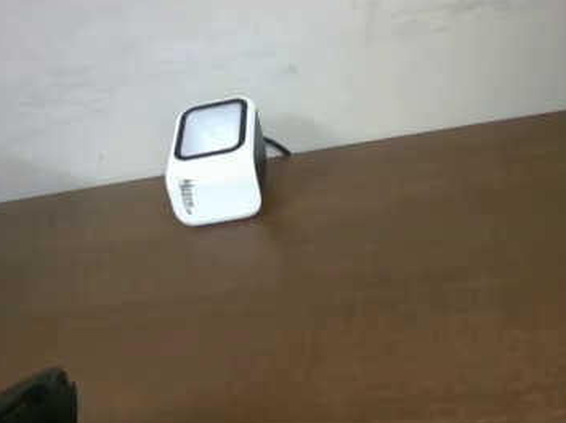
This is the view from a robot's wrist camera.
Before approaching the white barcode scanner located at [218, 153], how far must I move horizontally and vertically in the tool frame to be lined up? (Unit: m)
The sideways and vertical offset from the gripper's axis to the white barcode scanner located at [218, 153] is 0.103 m left and 0.091 m down.
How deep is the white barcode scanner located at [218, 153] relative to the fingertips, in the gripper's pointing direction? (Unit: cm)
Projected onto the approach axis, the distance from the fingertips to the white barcode scanner located at [218, 153] comes to 40.7 cm.
